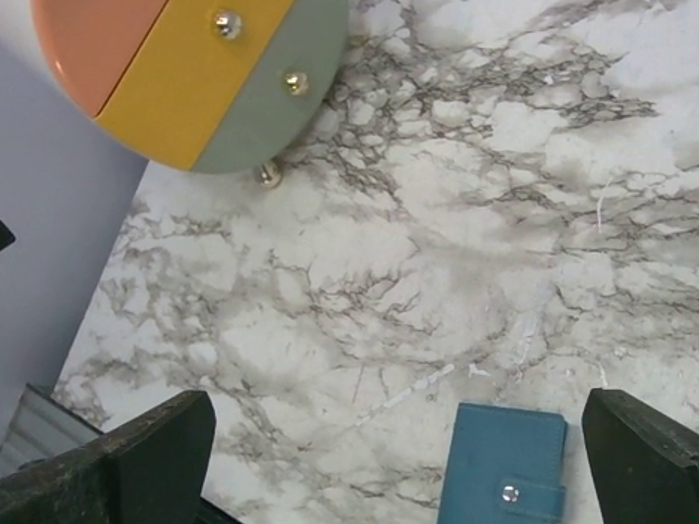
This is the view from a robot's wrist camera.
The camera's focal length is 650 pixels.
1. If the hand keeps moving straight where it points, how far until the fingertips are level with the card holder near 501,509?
The card holder near 501,509 is 82 mm ahead.
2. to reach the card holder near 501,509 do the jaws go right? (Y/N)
Y
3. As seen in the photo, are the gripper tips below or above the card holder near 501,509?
The gripper tips appear above the card holder near 501,509 in the photo.
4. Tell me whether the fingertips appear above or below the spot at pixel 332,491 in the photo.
In the photo, the fingertips are above the spot at pixel 332,491.
